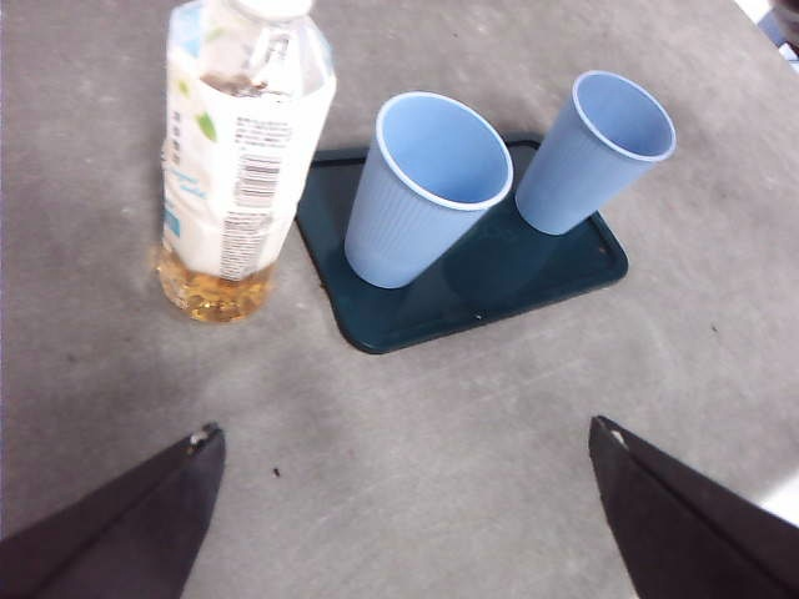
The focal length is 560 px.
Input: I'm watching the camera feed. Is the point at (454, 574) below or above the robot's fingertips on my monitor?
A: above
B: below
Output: B: below
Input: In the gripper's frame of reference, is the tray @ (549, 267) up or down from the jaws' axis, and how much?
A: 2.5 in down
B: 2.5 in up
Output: A: 2.5 in down
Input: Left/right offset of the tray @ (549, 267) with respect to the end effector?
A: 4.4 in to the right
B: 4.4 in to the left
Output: A: 4.4 in to the right
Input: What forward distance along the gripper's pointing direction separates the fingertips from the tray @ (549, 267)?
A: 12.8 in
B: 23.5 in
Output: A: 12.8 in
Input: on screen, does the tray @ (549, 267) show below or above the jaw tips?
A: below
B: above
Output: B: above
